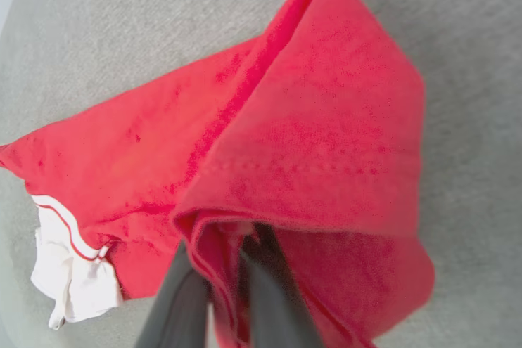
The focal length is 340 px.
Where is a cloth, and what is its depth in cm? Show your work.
Position in the image: (74, 276)
Edge pixels: (46, 195), (86, 318)
Apparent size = √((86 − 46)² + (318 − 195)²) = 129 px
Physical size ≈ 12.7 cm
Depth = focal length × physical size ÷ apparent size = 340 × 12.7 ÷ 129 = 33.5 cm
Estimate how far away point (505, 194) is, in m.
0.114
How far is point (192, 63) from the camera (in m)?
0.193
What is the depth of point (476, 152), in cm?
11.8
